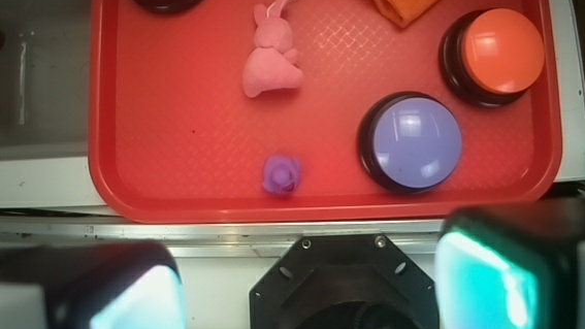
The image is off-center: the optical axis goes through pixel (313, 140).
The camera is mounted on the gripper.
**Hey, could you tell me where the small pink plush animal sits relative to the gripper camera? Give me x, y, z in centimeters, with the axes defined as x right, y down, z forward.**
[-3.0, -6.7, 26.0]

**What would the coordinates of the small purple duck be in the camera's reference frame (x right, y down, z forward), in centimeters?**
[-2.5, 2.5, 26.6]

